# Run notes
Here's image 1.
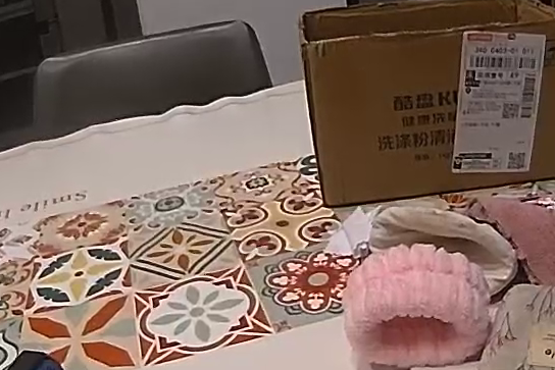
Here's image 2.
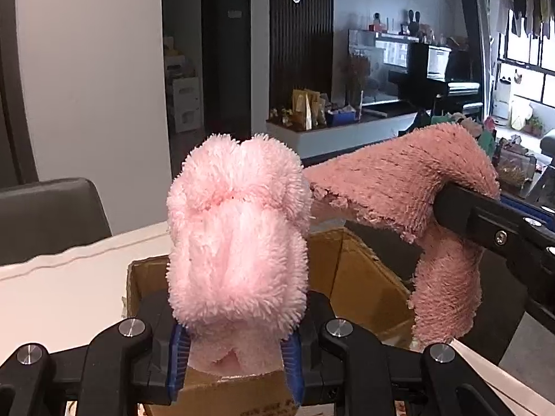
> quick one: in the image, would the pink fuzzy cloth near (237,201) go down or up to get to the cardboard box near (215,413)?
down
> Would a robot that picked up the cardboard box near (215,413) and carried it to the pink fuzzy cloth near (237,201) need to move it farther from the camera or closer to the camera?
closer
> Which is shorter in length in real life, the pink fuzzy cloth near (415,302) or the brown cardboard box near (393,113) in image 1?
the pink fuzzy cloth
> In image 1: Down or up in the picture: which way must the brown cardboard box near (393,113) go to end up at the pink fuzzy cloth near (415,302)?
down
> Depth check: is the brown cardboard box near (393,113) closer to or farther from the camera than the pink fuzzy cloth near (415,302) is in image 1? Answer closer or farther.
farther
